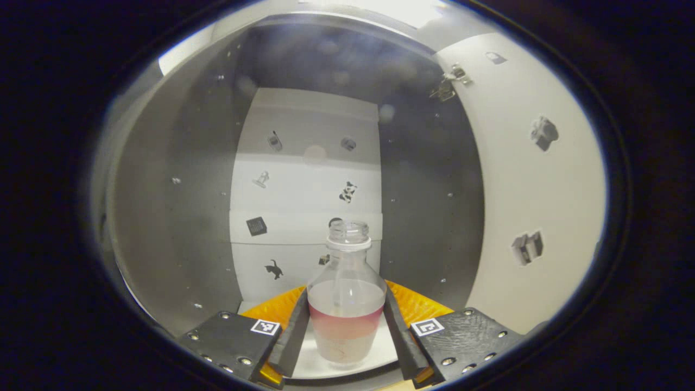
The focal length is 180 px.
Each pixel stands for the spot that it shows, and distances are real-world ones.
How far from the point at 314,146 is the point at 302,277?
1.152 feet

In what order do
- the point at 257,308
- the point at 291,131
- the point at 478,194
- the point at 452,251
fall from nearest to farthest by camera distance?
the point at 257,308 → the point at 478,194 → the point at 452,251 → the point at 291,131

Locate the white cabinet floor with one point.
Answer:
(312,364)

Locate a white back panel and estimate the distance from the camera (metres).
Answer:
(304, 184), 0.380 metres

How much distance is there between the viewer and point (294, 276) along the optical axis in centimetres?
34.4

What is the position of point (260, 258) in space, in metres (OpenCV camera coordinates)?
(-0.186, 0.145, 0.322)

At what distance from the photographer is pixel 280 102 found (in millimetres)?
375

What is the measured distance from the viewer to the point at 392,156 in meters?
0.41

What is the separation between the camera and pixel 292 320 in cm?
7.7

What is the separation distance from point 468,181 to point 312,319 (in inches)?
10.54

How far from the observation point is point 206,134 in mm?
161

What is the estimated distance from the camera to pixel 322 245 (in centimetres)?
37.6

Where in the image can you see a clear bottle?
(346, 304)

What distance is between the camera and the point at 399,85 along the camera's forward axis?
33.6cm

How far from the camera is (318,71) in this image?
0.30 metres

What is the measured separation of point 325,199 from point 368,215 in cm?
11.9

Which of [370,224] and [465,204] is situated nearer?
[465,204]

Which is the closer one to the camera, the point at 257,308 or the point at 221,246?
the point at 257,308

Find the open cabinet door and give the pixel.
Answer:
(535, 184)

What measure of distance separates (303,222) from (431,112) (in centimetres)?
37.3

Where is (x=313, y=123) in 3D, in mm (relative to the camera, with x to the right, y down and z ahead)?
(-86, -223, 406)
